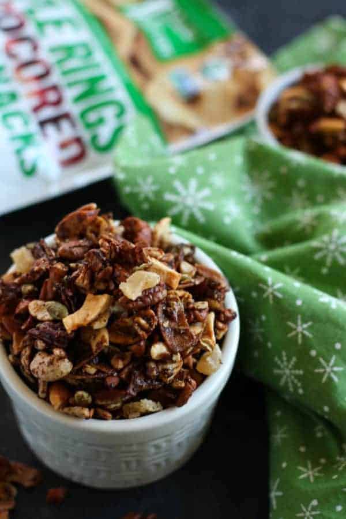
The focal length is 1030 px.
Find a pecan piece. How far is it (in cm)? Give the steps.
Location: (175, 323)
Edge pixels: (168, 292), (181, 350)
Size in the image = sqrt((181 - 168)^2 + (350 - 292)^2) = 59 px
Physical size ≈ 2.2 cm
Depth = focal length * physical size / size in the image = 1030 * 2.2 / 59 = 38.4 cm
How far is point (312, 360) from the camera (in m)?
0.411
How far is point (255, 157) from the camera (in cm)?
48.4
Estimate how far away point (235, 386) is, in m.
0.456
